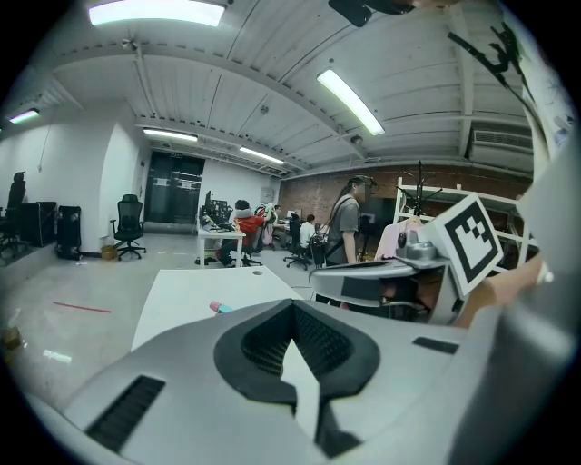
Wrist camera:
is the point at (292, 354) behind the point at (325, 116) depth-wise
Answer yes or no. No
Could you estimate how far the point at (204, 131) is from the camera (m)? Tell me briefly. Depth: 2.54 meters.
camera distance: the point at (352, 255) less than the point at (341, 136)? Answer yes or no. Yes
